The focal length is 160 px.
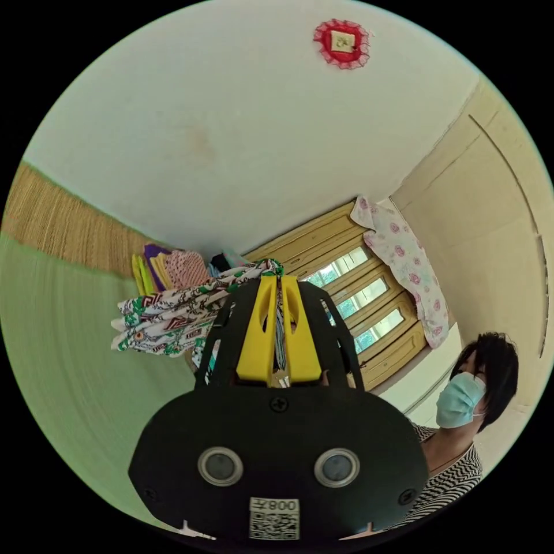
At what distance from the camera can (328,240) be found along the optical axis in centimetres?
171.5

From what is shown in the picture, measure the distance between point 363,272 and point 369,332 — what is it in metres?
0.66

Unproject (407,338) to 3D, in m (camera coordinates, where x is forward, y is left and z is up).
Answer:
(1.391, -1.396, -0.611)

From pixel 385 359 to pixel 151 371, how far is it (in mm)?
1899

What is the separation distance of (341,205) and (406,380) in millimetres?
2101

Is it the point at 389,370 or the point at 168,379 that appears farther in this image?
the point at 389,370

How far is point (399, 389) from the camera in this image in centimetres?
116.4

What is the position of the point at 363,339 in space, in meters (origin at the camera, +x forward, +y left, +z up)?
(1.532, -0.895, -0.605)

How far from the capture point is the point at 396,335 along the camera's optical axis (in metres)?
1.45

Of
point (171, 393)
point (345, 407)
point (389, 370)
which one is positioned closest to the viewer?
point (345, 407)

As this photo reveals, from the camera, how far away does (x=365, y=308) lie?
1.60 metres

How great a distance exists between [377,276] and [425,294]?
0.61 m

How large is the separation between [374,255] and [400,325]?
2.785 ft

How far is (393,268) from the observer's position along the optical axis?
1519mm

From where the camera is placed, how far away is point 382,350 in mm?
1435

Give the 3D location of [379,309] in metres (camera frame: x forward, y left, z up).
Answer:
(1.573, -1.093, -0.290)

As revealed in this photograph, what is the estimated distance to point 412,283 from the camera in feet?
4.63

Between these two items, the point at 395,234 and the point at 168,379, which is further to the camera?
the point at 395,234

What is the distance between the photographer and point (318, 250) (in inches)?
67.03

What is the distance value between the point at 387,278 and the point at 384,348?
780 millimetres

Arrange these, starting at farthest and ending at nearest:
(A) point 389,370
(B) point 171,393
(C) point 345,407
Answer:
(A) point 389,370, (B) point 171,393, (C) point 345,407

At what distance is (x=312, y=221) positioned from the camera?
1.78m

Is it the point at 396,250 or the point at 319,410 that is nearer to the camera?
the point at 319,410
